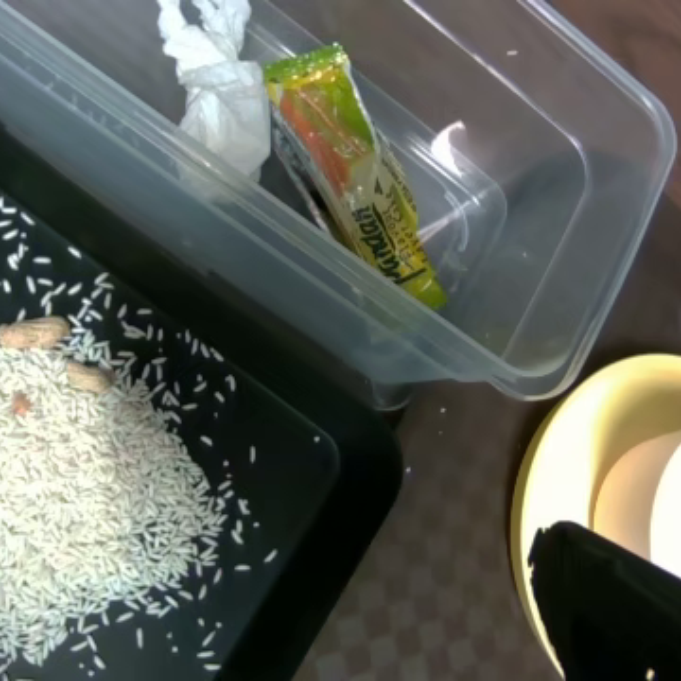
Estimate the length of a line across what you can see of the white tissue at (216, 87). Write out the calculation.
Physical size: about 3.2 cm
Edges: (187, 93), (261, 79)
Size in the image = sqrt((261 - 187)^2 + (93 - 79)^2) = 75 px
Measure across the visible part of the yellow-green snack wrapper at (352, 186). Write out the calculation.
Physical size: about 3.9 cm
Edges: (323, 201), (398, 165)
Size in the image = sqrt((398 - 323)^2 + (201 - 165)^2) = 83 px
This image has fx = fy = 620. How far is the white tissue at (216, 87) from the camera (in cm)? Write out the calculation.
Depth = focal length * physical size / size in the image = 620 * 3.2 / 75 = 26.5 cm
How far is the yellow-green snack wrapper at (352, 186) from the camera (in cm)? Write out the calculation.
Depth = focal length * physical size / size in the image = 620 * 3.9 / 83 = 29.1 cm
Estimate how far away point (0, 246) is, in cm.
25.3
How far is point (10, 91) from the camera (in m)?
0.212
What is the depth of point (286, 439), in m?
0.274
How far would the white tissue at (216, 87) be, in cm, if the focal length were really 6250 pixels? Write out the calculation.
Depth = focal length * physical size / size in the image = 6250 * 3.2 / 75 = 266.7 cm
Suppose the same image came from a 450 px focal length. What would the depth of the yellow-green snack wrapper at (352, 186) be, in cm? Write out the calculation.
Depth = focal length * physical size / size in the image = 450 * 3.9 / 83 = 21.1 cm
